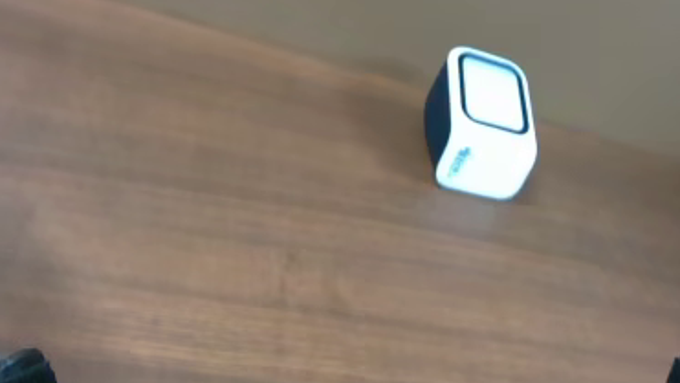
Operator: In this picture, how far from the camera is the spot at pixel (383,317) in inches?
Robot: 16.3
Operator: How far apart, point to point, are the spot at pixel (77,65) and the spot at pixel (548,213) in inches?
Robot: 17.6
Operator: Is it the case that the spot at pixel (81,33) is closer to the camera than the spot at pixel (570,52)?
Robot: Yes
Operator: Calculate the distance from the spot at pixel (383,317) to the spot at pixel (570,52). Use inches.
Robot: 16.1
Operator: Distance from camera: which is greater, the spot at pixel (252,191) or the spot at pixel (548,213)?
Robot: spot at pixel (548,213)
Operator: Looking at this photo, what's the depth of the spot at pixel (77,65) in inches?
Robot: 19.7
